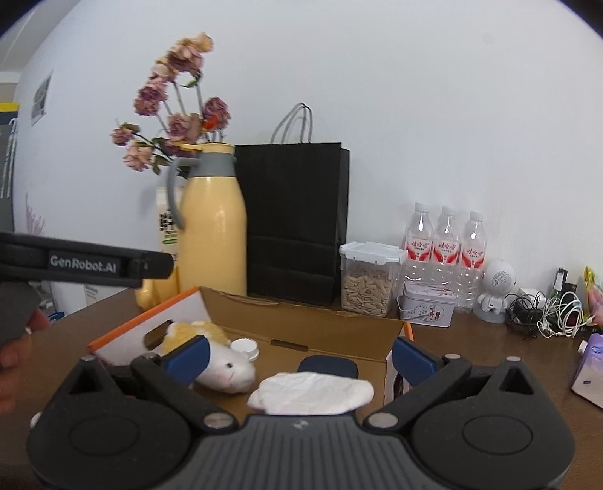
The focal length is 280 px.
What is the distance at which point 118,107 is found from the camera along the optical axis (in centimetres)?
79.5

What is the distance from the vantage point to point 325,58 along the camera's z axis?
0.550 m

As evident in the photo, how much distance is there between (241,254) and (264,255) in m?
0.082

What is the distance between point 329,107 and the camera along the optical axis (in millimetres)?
587

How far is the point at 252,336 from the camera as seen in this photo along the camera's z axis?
435 millimetres

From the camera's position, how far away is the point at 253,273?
0.629 metres

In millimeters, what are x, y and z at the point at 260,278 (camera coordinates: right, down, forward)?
(-92, 14, 626)

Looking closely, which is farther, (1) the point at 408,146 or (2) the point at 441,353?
(1) the point at 408,146

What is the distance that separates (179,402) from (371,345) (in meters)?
0.355

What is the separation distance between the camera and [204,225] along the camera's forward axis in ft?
1.550

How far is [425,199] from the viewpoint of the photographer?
1.886 feet

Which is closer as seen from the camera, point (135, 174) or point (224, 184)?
point (224, 184)

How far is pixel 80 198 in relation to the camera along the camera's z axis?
98.8 cm

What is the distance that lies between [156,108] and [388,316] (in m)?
0.729

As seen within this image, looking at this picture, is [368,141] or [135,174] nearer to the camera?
[368,141]

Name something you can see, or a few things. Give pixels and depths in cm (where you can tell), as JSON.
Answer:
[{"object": "white bottle cap", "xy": [244, 346]}, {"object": "yellow-and-white plush toy", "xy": [219, 362], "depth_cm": 28.1}]

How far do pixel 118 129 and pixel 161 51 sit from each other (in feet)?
1.414

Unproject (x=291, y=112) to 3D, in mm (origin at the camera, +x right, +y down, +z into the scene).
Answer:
(-25, -396, 616)
